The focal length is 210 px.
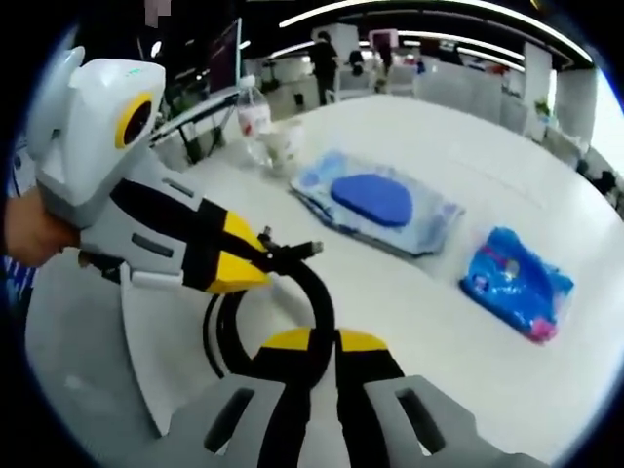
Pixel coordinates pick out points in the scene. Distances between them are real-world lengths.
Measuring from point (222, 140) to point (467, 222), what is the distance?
1.960m

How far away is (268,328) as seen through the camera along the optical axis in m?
0.158

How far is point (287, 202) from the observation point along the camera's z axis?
0.898ft

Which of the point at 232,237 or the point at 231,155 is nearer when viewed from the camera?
the point at 232,237

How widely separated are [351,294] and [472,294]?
113 mm

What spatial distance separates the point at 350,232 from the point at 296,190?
0.103 meters

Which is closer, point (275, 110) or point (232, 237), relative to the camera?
point (232, 237)

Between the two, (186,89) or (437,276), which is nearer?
(437,276)

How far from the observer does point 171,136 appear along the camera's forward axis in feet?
3.812

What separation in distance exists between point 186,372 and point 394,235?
0.243m

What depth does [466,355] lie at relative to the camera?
114 millimetres

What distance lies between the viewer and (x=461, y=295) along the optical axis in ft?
0.491

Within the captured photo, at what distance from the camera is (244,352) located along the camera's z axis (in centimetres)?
12.9

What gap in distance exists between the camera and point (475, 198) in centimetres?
23.2

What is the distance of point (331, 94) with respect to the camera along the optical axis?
85.75 inches

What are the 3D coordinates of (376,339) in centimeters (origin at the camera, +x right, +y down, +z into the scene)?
(2.6, 4.8, 8.7)

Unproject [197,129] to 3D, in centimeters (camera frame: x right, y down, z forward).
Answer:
(-104.4, -91.4, 134.0)
